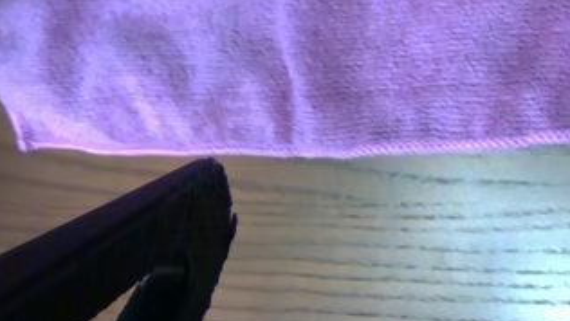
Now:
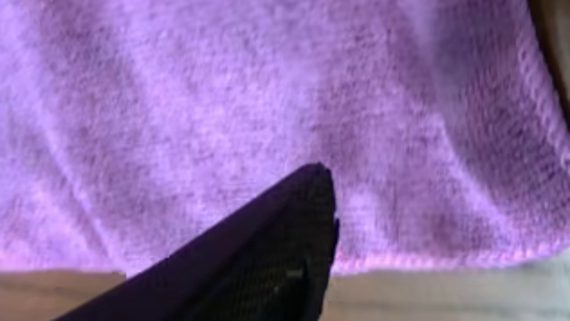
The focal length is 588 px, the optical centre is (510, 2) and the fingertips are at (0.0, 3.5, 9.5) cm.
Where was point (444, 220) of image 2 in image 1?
out of view
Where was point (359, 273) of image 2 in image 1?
[520, 147]
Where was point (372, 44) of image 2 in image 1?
out of view
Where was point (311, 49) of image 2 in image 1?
out of view
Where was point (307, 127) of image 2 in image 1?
[509, 34]
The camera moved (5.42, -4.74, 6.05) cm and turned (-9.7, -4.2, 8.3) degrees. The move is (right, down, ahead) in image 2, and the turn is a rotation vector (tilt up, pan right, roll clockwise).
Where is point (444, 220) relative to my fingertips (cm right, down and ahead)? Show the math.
Match in image 1: out of view, so can't triangulate
Depth by eye ≈ 11.8 cm
Right of the camera = (x - centre x) × depth / focal length = (444 - 510) × 11.8 / 588 = -1.3 cm
Down from the camera = (y - centre y) × depth / focal length = (220 - 2) × 11.8 / 588 = 4.4 cm
Offset = (right, down, depth) - fingertips = (-1.3, 4.4, 11.8) - (0.0, 3.5, 9.5) = (-1.3, 0.9, 2.3) cm
Between the fingers? no
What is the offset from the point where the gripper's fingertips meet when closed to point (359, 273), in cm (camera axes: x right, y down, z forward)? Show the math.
Match in image 1: (520, 147)
Lens distortion: small
With the camera's turn undone = (520, 147) rotated by (9.7, 4.2, -8.3) degrees = (576, 39)
Parallax in y = 39 - 273 = -234 px
Pixels from centre = 39 - 2 = 37 px
Depth = (focal length × move down - pixels from centre × move ahead) / parallax = (588 × (-4.74) - 37 × 6.05) / (-234) = (-2787.12 - 223.85) / (-234) = -3010.97 / (-234) = 12.9 cm
Right of the camera = (x - centre x) × depth / focal length = (359 - 510) × 12.9 / 588 = -3.3 cm
Down from the camera = (y - centre y) × depth / focal length = (273 - 2) × 12.9 / 588 = 5.9 cm
Offset = (right, down, depth) - fingertips = (-3.3, 5.9, 12.9) - (0.0, 3.5, 9.5) = (-3.3, 2.4, 3.4) cm
Between the fingers? no
